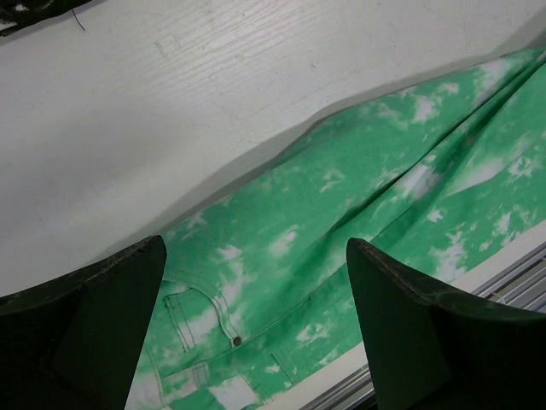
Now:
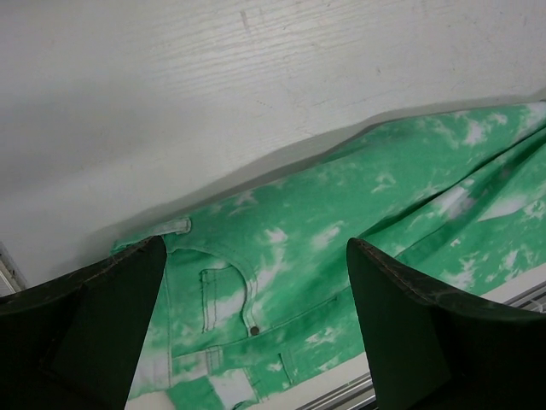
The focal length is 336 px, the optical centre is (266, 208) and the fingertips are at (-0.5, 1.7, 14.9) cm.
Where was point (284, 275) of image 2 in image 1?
[251, 286]
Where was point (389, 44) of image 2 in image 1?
[318, 37]
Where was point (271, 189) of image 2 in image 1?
[219, 207]
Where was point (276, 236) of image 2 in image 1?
[230, 252]
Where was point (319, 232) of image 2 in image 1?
[274, 240]
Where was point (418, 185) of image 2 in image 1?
[370, 174]
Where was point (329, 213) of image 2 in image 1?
[280, 220]
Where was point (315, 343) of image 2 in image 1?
[308, 341]
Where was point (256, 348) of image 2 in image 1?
[240, 358]
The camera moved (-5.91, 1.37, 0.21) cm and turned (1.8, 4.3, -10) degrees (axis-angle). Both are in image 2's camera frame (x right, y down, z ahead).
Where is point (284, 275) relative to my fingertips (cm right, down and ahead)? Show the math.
Same point in image 1: (251, 286)
Lens distortion: small
Corrected for the turn = (251, 286) rotated by (-1.8, -4.3, 10) degrees = (211, 292)
Shift in x = 211 - 284 = -73 px
Pixels from centre = 211 - 266 = -55 px
Depth = (focal length * move right - pixels from centre * move ahead) / shift = (336 * (-5.91) - (-55) * 0.21) / (-73) = (-1985.76 - (-11.55)) / (-73) = -1974.21 / (-73) = 27.0 cm
Right of the camera = (x - centre x) * depth / focal length = (284 - 266) * 27.0 / 336 = 1.4 cm
Down from the camera = (y - centre y) * depth / focal length = (275 - 208) * 27.0 / 336 = 5.4 cm
Offset = (right, down, depth) - fingertips = (1.4, 5.4, 27.0) - (-0.5, 1.7, 14.9) = (1.9, 3.7, 12.1) cm
Would closing now pinch that exact spot? no
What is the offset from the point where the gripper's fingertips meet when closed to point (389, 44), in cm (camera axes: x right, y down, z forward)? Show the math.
Same point in image 1: (318, 37)
Lens distortion: small
Corrected for the turn = (318, 37) rotated by (-1.8, -4.3, 10) degrees = (319, 61)
Shift in x = 319 - 389 = -70 px
Pixels from centre = 319 - 266 = 53 px
Depth = (focal length * move right - pixels from centre * move ahead) / shift = (336 * (-5.91) - 53 * 0.21) / (-70) = (-1985.76 - 11.13) / (-70) = -1996.89 / (-70) = 28.5 cm
Right of the camera: about 10.6 cm
Down from the camera: about -14.1 cm
Offset = (right, down, depth) - fingertips = (10.6, -14.1, 28.5) - (-0.5, 1.7, 14.9) = (11.1, -15.8, 13.6) cm
Would closing now pinch that exact spot? no
